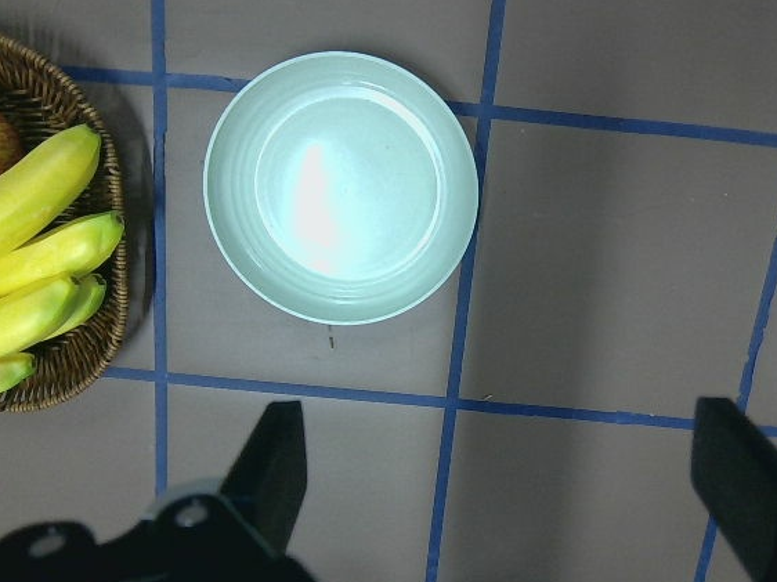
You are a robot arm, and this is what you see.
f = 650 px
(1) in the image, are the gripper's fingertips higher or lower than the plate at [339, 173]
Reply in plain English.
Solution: The gripper's fingertips are lower in the image.
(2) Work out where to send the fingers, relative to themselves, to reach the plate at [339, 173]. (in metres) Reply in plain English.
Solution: Should be 0.100 meters to the left, 0.034 meters up and 0.325 meters forward.
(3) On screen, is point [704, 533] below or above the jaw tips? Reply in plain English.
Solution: Point [704, 533] appears below the jaw tips in the image.
